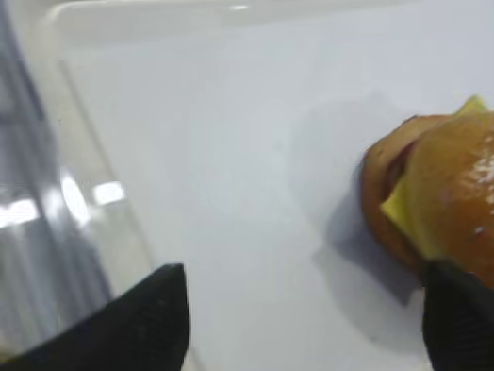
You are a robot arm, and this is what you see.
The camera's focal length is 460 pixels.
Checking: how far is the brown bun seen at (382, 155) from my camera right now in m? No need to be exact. Somewhere near 0.23m.
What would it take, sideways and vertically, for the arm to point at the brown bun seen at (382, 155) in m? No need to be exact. Jog 0.04m to the right and 0.01m up.
